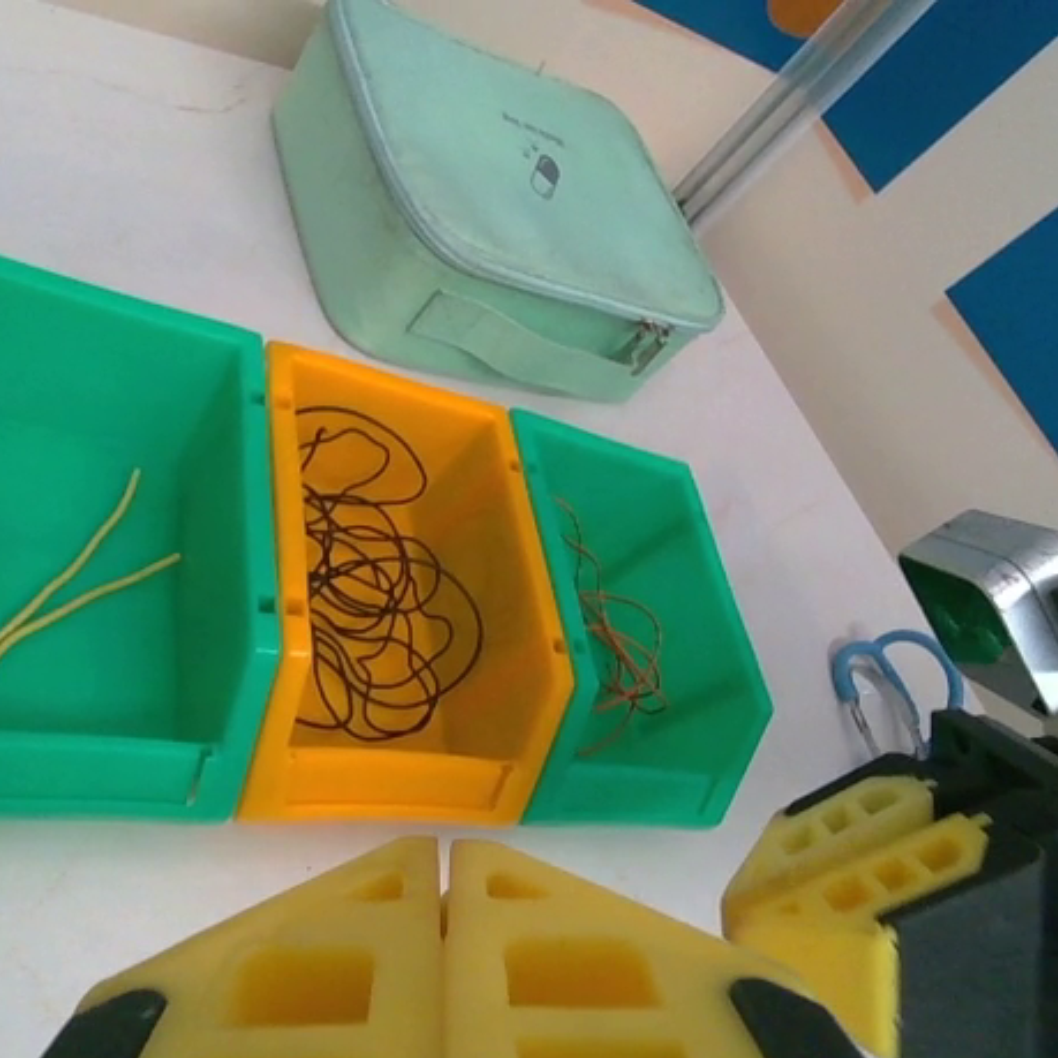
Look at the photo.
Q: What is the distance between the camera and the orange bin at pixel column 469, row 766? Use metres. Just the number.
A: 0.35
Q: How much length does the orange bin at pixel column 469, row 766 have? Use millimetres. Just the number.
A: 180
